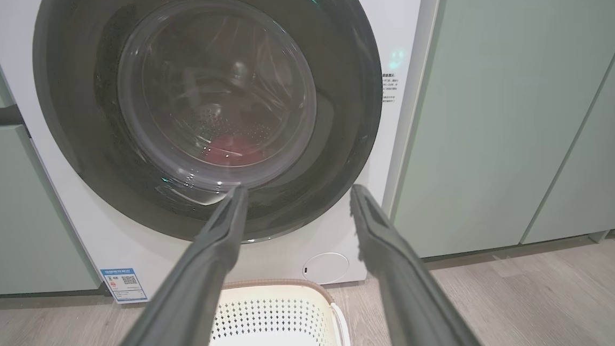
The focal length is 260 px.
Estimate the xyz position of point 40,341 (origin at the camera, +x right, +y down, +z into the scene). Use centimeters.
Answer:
(-61.5, 39.0, 58.1)

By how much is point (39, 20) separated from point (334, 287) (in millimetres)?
736

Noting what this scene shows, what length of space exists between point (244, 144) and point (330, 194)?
0.580 feet

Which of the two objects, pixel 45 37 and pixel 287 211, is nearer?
pixel 45 37

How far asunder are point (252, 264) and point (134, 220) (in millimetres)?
251

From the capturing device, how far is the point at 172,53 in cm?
37.2

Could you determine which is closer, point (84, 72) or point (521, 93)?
point (84, 72)

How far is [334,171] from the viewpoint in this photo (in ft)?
1.47

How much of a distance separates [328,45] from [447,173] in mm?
366

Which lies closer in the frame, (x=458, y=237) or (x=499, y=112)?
(x=499, y=112)

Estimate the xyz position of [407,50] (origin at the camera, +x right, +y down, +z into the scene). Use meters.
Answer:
(0.152, -0.187, 0.394)

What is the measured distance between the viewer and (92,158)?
38.2cm

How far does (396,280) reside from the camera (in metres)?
0.07

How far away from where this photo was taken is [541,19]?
413 millimetres

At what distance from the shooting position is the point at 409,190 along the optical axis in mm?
550

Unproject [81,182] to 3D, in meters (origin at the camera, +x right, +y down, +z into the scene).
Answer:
(-0.380, 0.017, 0.434)

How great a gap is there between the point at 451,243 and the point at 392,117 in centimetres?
40.8

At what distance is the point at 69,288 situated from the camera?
1.869 feet

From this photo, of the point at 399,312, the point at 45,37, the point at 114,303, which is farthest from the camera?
the point at 114,303

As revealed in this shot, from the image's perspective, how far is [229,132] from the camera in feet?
1.49

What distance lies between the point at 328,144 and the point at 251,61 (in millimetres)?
172

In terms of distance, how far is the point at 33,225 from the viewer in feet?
1.53

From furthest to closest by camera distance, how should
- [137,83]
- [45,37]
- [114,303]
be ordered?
[114,303] > [137,83] > [45,37]
